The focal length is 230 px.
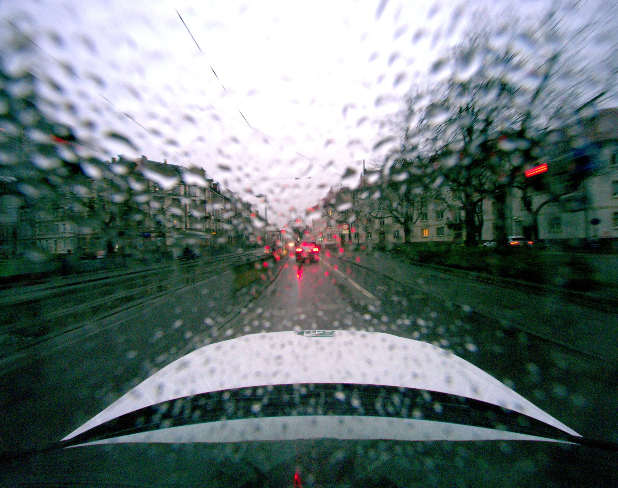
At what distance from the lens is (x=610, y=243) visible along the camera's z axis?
22.7m

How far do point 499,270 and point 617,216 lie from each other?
1097 inches

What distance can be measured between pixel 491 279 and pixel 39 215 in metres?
81.2

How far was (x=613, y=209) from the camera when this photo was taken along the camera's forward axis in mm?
22620

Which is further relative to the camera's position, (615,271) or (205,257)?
(205,257)

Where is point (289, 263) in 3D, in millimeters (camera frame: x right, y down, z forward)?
(-1726, 1525, 16725)

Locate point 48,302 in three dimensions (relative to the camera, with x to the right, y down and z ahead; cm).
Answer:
(-240, 54, 209)

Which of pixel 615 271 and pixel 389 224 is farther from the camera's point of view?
pixel 389 224

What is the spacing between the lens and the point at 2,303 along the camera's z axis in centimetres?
180

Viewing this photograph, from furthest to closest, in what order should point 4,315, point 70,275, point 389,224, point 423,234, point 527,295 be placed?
point 389,224 → point 423,234 → point 527,295 → point 70,275 → point 4,315

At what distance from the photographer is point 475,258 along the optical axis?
1048cm

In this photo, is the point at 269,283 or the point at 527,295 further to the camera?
the point at 269,283

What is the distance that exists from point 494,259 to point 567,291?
141 inches

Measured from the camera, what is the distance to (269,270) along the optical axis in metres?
11.9

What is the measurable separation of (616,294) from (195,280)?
41.6ft

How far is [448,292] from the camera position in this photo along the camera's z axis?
7.00 m

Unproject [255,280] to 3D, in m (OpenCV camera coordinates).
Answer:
(-2.17, 1.40, 8.64)

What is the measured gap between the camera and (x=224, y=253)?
3519cm

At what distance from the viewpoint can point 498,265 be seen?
828 centimetres

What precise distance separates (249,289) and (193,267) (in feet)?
64.1

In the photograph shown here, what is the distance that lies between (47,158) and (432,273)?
444 inches

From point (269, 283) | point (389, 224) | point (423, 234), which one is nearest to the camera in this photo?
point (269, 283)

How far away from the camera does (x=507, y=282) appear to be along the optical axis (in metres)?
7.30
